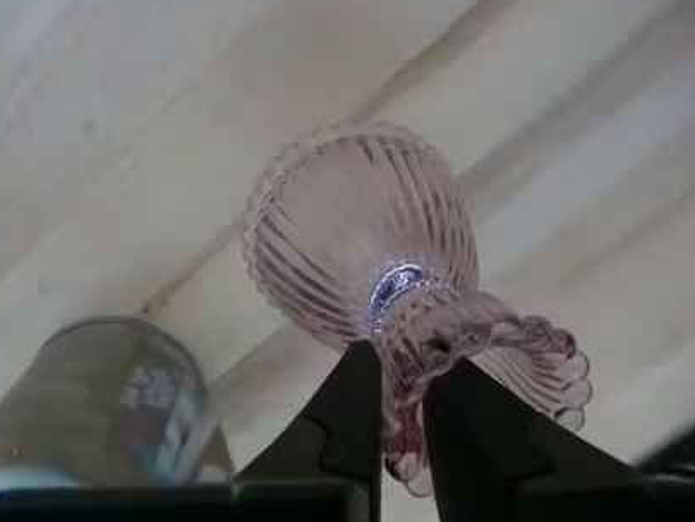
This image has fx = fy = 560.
Does the gap between the lens and the point at (26, 6) exceed 100 millimeters? (Y/N)
Y
So how far away from us is the point at (687, 404) in this picture (millimetres)? Digits only.
284
I need to know: is the point at (11, 81) nearer the camera than the point at (227, 383) is? (Y/N)
Y
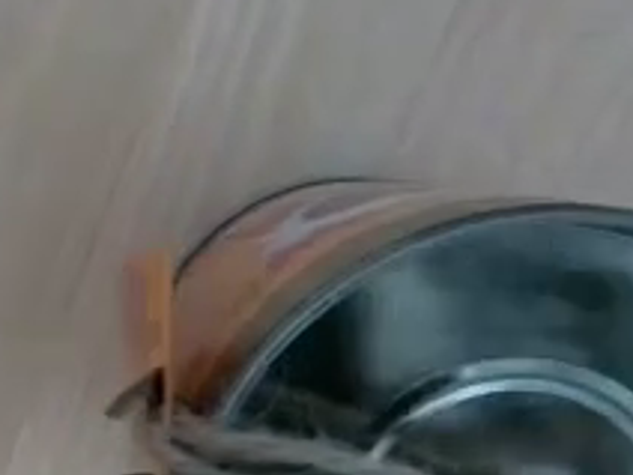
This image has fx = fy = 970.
Does the gap between the lens and the point at (76, 88) exceed 78 millimeters? (Y/N)
Y
So how far away from us is the point at (613, 449) in this picture (millimetres)? Digits only.
138
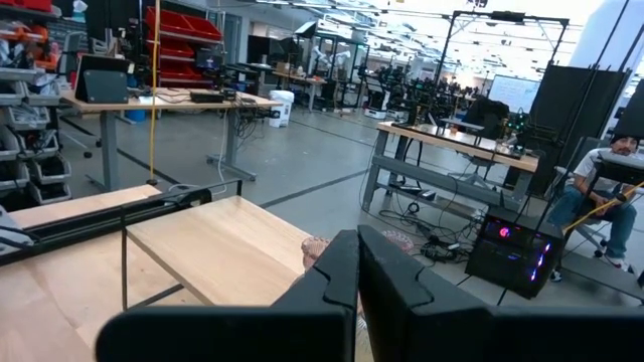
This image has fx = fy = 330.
Does the gap between the lens and the seated person at pixel (598, 188) exceed 2000 millimeters? (Y/N)
Y
So how far away from us is the point at (582, 127) in this picture (millimetres)? Digits only.
3365
